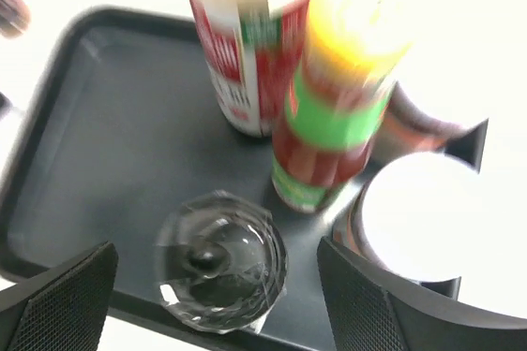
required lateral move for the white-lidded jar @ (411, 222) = right
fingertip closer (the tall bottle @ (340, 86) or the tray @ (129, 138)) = tall bottle
